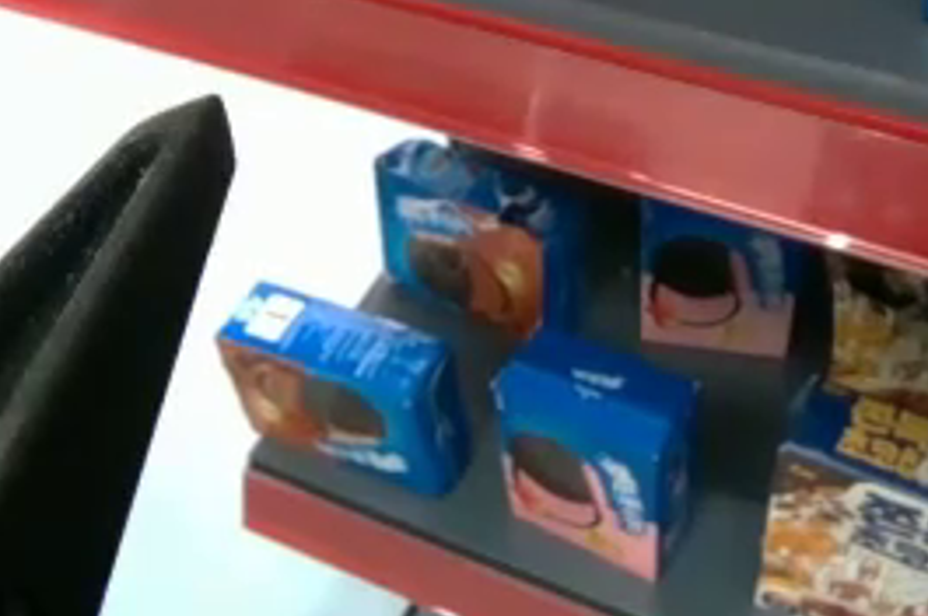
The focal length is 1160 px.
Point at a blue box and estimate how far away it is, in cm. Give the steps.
Pixel: (348, 386)
Edges: (218, 339), (469, 428)
Apparent span = sqrt((469 - 218)**2 + (428 - 339)**2) = 266 px
Real span ~ 15.4 cm
Distance from the camera = focal length * real span / apparent span = 1160 * 15.4 / 266 = 67.2 cm
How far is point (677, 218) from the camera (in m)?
0.680
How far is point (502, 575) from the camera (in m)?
0.656
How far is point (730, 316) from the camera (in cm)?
72.7
